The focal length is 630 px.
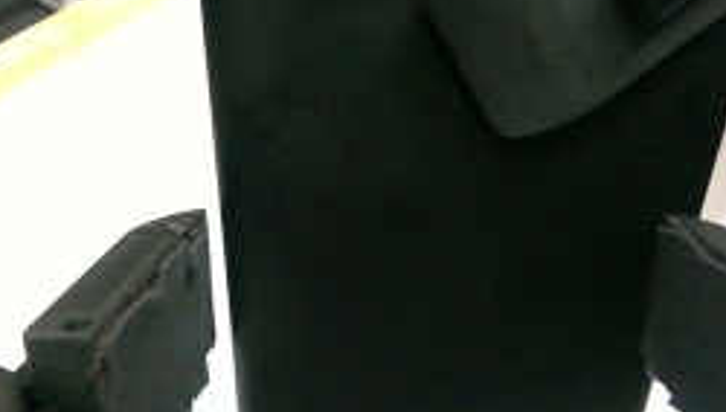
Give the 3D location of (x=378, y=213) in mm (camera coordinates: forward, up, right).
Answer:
(100, -1, 3)

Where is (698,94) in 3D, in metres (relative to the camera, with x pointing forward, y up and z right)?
(0.100, 0.018, 0.054)

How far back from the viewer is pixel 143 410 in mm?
76

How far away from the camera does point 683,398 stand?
89mm

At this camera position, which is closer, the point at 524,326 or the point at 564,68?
the point at 564,68

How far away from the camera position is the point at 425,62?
3.42 inches

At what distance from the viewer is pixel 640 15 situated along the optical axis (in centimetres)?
7.6

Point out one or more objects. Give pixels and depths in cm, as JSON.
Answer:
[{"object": "case", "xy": [425, 277], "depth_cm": 10.9}]

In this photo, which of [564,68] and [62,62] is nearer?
[564,68]

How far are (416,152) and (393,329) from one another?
36 millimetres

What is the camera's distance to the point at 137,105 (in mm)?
363

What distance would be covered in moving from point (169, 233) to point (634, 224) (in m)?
0.070

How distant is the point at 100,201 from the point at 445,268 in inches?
9.76

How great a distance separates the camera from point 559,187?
0.106 meters

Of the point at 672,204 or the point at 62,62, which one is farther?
the point at 62,62

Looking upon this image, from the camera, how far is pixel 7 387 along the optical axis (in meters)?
0.064

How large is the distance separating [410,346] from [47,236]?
24.0 cm

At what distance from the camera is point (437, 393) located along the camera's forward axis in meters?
0.122
